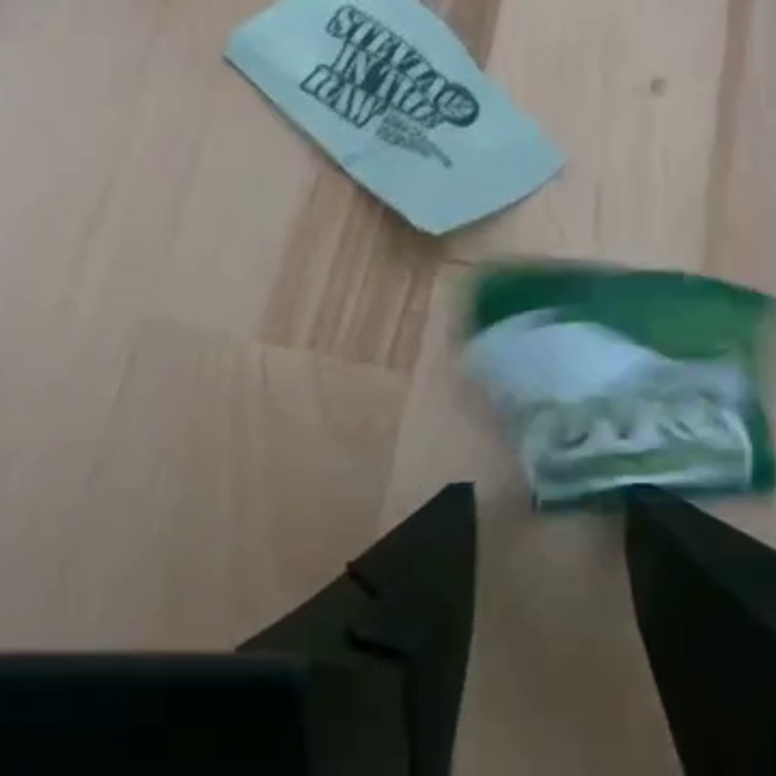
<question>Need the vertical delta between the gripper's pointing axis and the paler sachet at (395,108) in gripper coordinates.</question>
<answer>up: 6 centimeters</answer>
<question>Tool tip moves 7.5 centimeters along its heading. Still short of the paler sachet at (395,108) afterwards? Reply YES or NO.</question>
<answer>NO</answer>
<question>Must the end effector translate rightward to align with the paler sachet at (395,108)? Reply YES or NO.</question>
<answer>NO</answer>
